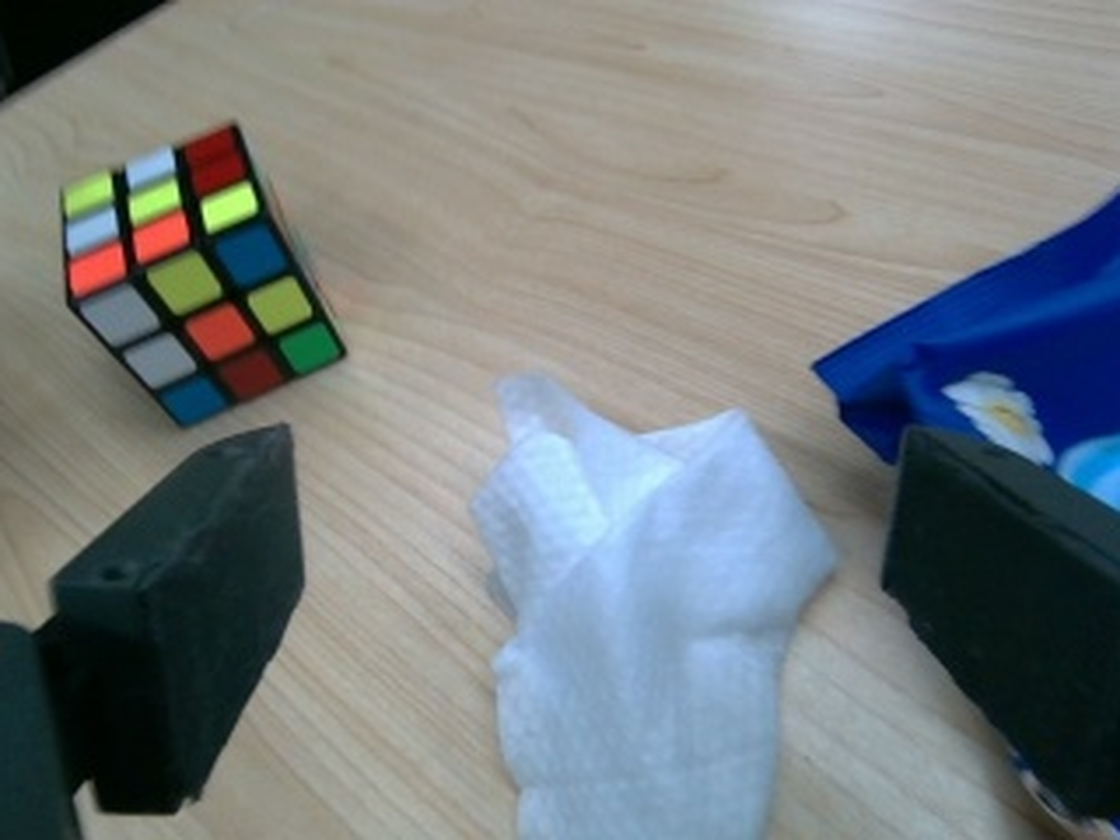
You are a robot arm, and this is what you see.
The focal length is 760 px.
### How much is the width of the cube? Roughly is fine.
57 mm

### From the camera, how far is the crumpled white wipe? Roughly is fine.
148 mm

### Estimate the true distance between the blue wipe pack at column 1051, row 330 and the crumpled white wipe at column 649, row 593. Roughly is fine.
92 mm

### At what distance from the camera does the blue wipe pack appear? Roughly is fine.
144 mm

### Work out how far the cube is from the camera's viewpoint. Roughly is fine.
196 mm

